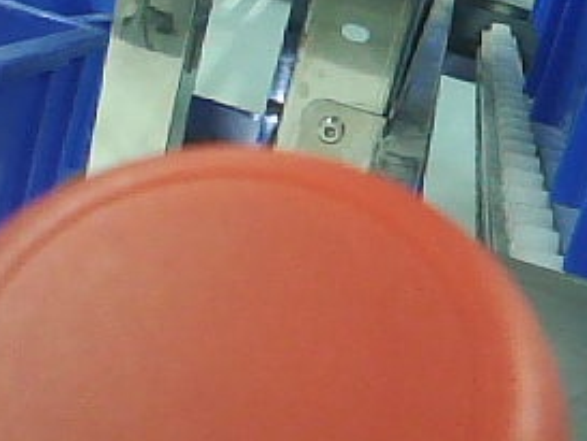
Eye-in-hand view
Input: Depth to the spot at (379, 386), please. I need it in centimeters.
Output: The camera is 7.5 cm from the spot at (379, 386).
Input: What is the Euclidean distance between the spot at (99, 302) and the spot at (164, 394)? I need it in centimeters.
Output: My estimate is 0.9 cm.
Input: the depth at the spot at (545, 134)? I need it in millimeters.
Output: Close to 663 mm.
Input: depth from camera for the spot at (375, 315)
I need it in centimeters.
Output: Looks like 7.8 cm.
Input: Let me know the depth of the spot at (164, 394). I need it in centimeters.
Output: Around 7.3 cm.
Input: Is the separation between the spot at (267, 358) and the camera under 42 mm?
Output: no
